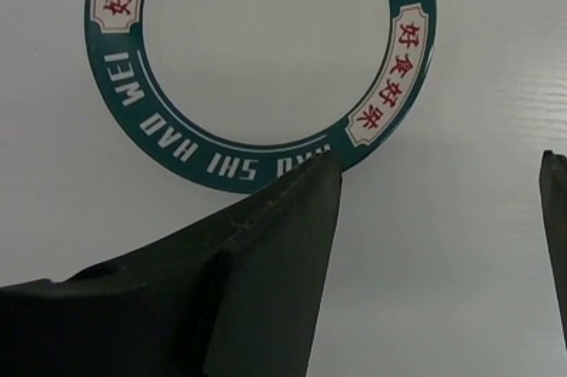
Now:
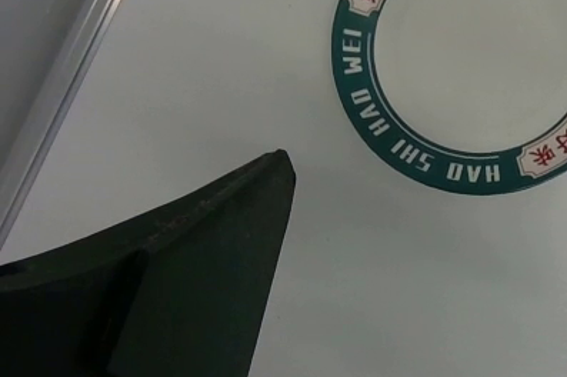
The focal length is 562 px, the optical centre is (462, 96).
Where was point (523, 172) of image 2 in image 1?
[355, 142]
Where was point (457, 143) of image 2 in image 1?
[279, 136]
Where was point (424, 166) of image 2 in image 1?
[250, 174]
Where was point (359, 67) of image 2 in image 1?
[139, 93]
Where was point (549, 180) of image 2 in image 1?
[385, 141]
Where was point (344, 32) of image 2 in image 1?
[106, 59]
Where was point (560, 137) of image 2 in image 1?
[383, 92]
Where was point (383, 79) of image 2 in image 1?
[172, 96]
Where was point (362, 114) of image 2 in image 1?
[161, 144]
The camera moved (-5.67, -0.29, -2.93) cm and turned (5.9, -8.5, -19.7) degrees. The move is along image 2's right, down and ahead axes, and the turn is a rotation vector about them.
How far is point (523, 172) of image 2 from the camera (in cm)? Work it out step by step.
Match in image 1: (355, 142)
Lens distortion: small
With the camera's turn undone = (355, 142) rotated by (-5.9, 8.5, 19.7) degrees = (418, 174)
Shift in x = 418 − 523 = -105 px
Pixels from centre = 418 − 462 = -44 px
Depth = (focal length × move right − pixels from centre × move ahead) / shift = (562 × (-5.67) − (-44) × (-2.93)) / (-105) = (-3186.54 − 128.92) / (-105) = -3315.46 / (-105) = 31.6 cm
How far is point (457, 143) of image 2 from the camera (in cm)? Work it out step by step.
Match in image 1: (279, 136)
Lens distortion: small
With the camera's turn undone = (279, 136) rotated by (-5.9, 8.5, 19.7) degrees = (353, 143)
Shift in x = 353 − 457 = -104 px
Pixels from centre = 353 − 462 = -109 px
Depth = (focal length × move right − pixels from centre × move ahead) / shift = (562 × (-5.67) − (-109) × (-2.93)) / (-104) = (-3186.54 − 319.37) / (-104) = -3505.91 / (-104) = 33.7 cm
